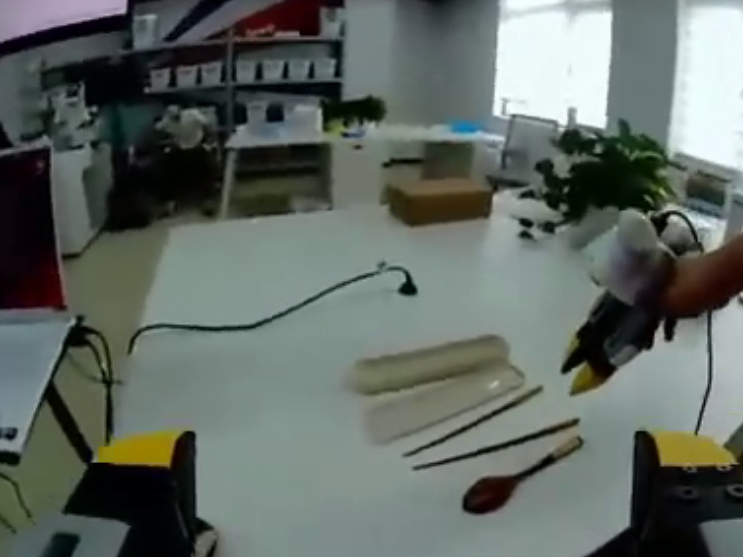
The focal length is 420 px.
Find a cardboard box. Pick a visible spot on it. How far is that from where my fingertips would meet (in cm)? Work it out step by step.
Where the fingertips would meet: pixel (425, 407), depth ≈ 12.4 cm
Cardboard box: pixel (416, 201), depth ≈ 120.5 cm
Ahead = object depth - fingertip depth = 120.5 - 12.4 = 108.1 cm
Right of the fingertips ≈ -4.6 cm
Down from the fingertips ≈ -18.0 cm
Total distance = √(ahead² + right² + down²) = √(108.1² + (-4.6)² + (-18.0)²) = 109.7 cm
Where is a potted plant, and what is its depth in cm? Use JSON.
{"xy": [606, 174], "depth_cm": 109.7}
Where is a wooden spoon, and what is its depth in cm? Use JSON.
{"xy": [491, 493], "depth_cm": 38.8}
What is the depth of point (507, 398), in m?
0.552
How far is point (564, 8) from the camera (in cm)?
361.1
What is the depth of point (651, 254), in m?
0.332
